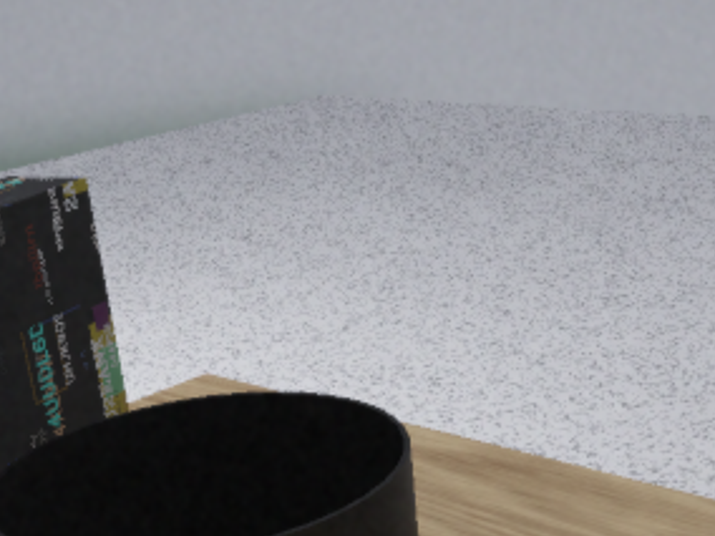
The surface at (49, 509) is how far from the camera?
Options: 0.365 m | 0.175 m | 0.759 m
0.759 m

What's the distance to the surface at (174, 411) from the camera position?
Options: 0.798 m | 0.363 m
0.798 m

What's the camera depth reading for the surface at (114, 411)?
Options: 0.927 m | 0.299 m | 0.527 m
0.927 m

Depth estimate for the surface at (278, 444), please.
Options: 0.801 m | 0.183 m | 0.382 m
0.801 m

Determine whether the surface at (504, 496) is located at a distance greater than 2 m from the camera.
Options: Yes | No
No

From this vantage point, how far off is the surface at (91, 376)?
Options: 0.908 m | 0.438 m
0.908 m

